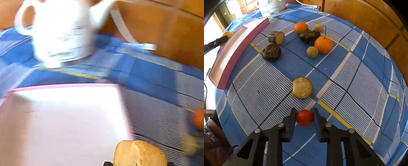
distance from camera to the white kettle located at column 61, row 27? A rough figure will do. about 319 millimetres
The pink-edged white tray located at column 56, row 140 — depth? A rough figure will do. about 207 millimetres
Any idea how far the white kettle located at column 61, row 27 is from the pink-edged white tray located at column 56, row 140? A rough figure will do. about 225 millimetres
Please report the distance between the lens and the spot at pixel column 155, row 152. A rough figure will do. about 95 millimetres
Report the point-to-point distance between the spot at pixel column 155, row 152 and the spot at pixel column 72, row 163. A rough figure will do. about 124 millimetres
